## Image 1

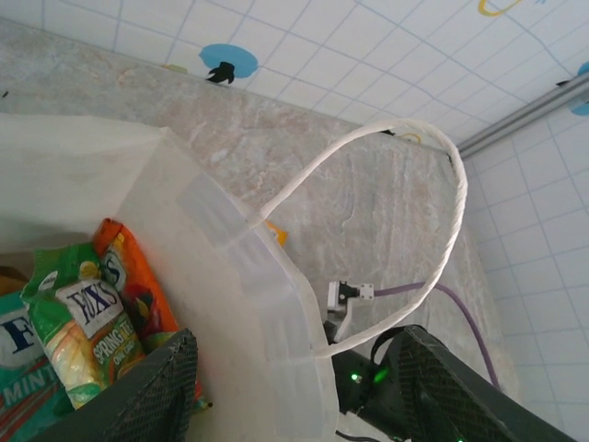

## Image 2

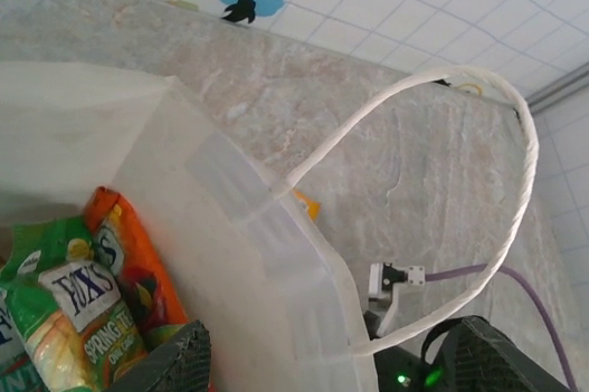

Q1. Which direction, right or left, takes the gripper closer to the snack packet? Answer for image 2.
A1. left

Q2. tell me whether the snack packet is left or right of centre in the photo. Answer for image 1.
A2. left

